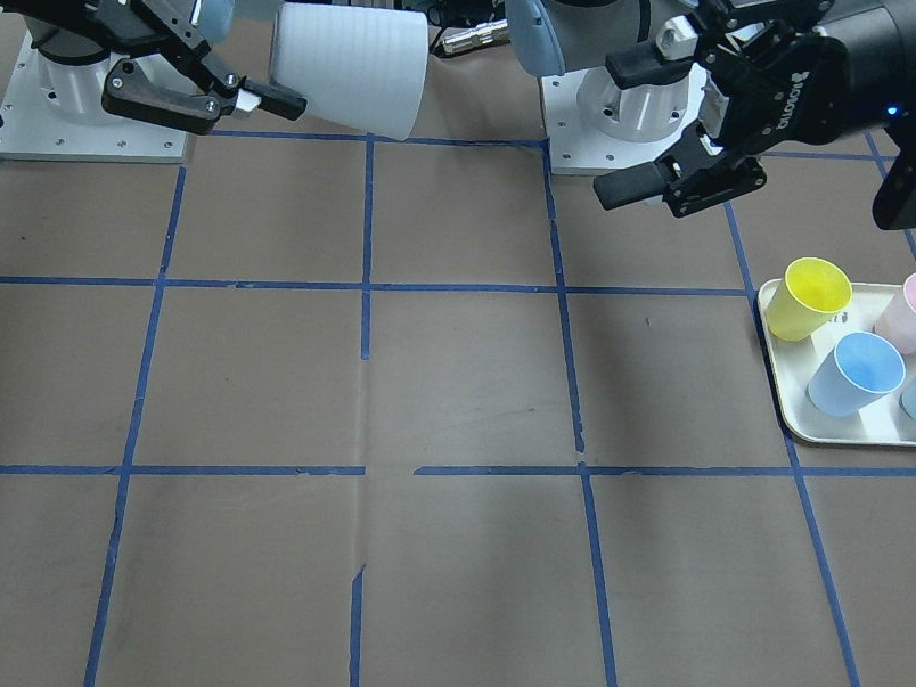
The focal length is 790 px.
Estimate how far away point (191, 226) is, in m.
1.00
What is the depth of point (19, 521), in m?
0.81
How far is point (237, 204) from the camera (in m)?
1.03
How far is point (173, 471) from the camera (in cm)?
84.1
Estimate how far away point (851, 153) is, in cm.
111.6
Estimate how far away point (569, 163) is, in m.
1.08
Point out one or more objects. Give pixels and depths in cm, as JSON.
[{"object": "silver flashlight", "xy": [483, 33], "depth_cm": 117.2}, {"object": "yellow plastic cup", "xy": [810, 293], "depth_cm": 94.6}, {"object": "blue cup near yellow", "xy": [861, 366], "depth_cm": 89.8}]
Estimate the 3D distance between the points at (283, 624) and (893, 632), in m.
0.61
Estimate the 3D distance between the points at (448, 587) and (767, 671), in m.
0.32
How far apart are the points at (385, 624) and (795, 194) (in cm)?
78.9
